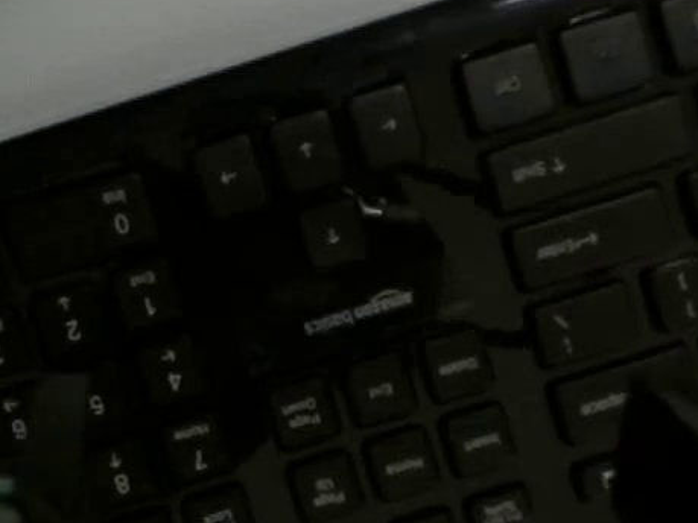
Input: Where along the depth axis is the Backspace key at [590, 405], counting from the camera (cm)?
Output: ~28 cm
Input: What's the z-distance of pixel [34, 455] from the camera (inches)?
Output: ~5 in
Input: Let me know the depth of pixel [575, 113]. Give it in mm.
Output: ~274 mm
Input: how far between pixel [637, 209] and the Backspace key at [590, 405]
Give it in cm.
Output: ~5 cm
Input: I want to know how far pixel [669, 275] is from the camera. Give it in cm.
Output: ~28 cm
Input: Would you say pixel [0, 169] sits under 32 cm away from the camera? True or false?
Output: true
